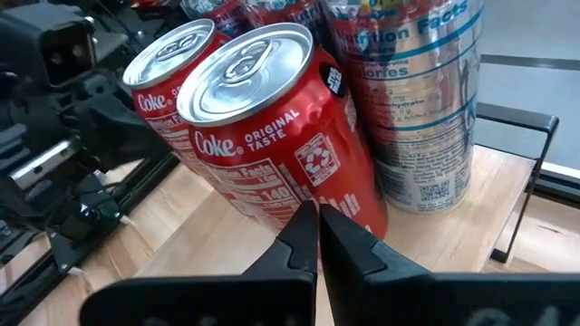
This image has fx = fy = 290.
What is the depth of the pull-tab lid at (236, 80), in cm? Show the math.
Physical span ≈ 5.4 cm
Edge pixels: (181, 115), (311, 34)
Span in the image = √((311 - 181)² + (115 - 34)²) = 153 px
Distance from the camera = focal length · physical span / span in the image = 290 · 5.4 / 153 = 10.2 cm
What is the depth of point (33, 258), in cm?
54.9
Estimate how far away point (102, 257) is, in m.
0.48
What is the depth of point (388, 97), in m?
0.11
